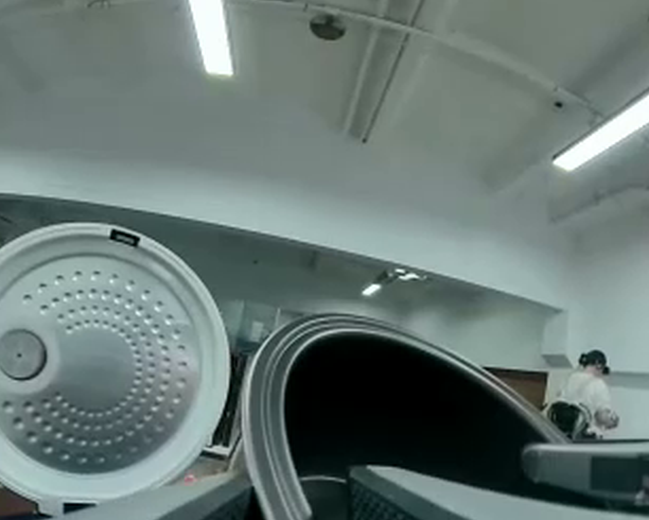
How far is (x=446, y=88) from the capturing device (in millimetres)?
2556

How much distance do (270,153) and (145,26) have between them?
67.84 inches

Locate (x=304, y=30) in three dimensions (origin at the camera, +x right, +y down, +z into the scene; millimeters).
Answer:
(-136, -1878, 2389)

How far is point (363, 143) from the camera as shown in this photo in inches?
131.46

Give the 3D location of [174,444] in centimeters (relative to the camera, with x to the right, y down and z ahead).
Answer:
(-14.9, 18.2, 26.5)

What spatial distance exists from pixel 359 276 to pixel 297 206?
2.944m

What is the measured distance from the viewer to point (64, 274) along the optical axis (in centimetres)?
23.4

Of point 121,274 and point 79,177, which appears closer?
point 121,274

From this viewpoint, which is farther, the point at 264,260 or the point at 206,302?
the point at 264,260

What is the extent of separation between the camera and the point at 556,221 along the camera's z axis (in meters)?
3.321

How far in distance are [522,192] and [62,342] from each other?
4.127 meters

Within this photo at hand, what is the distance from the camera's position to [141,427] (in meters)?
0.251

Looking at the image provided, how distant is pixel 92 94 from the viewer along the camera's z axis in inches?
122.68

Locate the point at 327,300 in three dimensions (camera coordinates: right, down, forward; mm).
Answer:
(63, 712, 5634)

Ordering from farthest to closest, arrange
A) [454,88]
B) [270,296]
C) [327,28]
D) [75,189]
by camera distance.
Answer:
1. [270,296]
2. [75,189]
3. [454,88]
4. [327,28]

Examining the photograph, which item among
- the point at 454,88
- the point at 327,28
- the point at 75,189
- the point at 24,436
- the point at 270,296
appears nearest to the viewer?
the point at 24,436

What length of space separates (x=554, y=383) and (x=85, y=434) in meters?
4.311

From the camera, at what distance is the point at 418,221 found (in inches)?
126.00

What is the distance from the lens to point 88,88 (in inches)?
123.12

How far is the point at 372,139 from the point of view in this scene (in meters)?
3.326

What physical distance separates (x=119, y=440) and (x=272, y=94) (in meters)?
3.533

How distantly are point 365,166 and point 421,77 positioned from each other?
3.355ft
